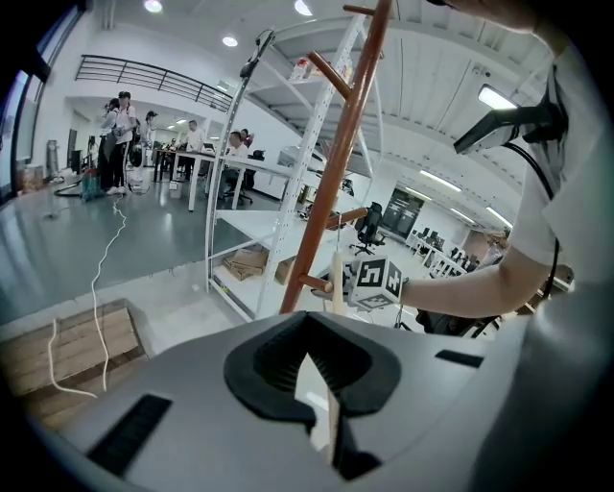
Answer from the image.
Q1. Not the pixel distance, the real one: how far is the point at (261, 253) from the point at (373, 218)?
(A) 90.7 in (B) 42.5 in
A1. (A)

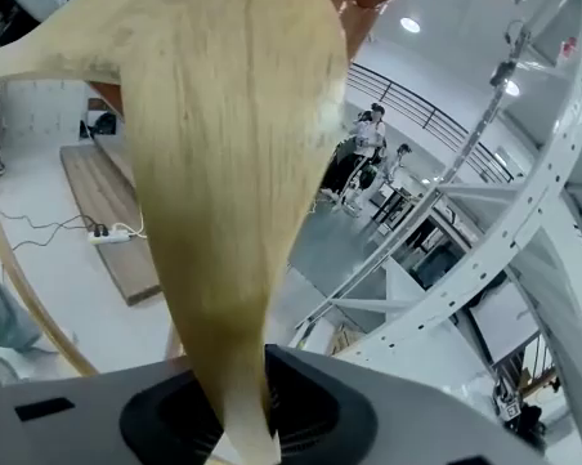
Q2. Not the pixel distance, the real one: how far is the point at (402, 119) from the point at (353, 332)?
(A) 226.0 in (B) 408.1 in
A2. (A)

